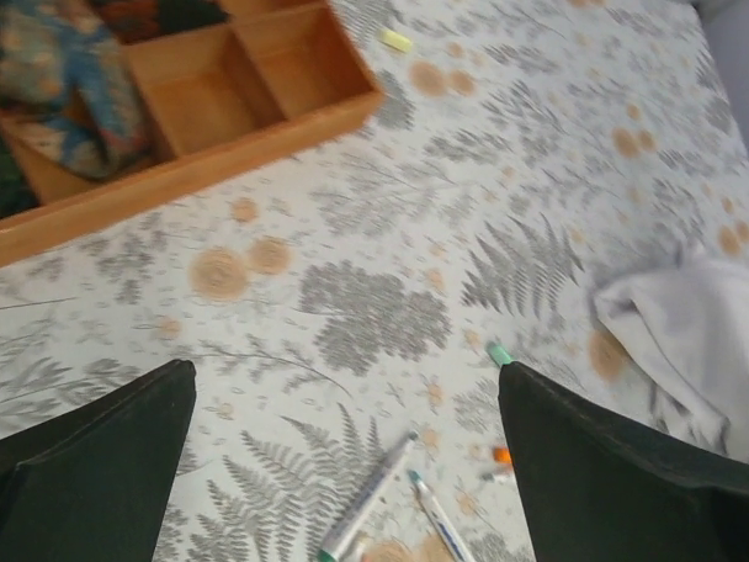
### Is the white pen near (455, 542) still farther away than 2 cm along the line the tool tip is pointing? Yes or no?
yes

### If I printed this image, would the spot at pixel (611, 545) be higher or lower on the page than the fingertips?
lower

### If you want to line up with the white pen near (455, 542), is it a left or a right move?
right

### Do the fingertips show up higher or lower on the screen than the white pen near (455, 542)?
higher

